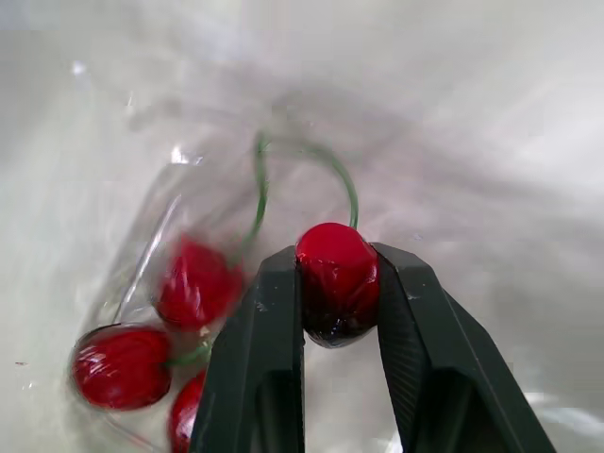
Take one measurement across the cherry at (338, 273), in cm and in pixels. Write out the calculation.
Actual span ≈ 2.9 cm
Edges: (333, 223), (346, 344)
Apparent span = √((346 − 333)² + (344 − 223)²) = 122 px
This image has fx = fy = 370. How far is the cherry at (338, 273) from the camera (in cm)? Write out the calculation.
Depth = focal length × actual span ÷ apparent span = 370 × 2.9 ÷ 122 = 8.8 cm
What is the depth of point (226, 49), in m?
0.13
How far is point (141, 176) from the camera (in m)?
0.14
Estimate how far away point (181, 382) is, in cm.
12.5
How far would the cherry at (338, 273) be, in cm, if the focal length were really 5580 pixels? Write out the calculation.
Depth = focal length × actual span ÷ apparent span = 5580 × 2.9 ÷ 122 = 132.6 cm
